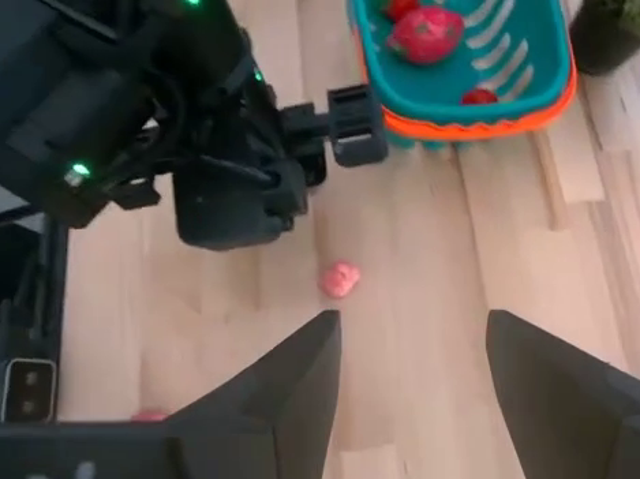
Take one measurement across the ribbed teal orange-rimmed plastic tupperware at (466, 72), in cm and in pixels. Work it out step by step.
Actual size ≈ 16.4 cm
Edges: (365, 72), (575, 72)
Size in the image = 575 - 365 = 210 px
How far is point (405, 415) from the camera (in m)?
0.340
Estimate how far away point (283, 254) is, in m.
0.370
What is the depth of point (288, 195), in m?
0.231
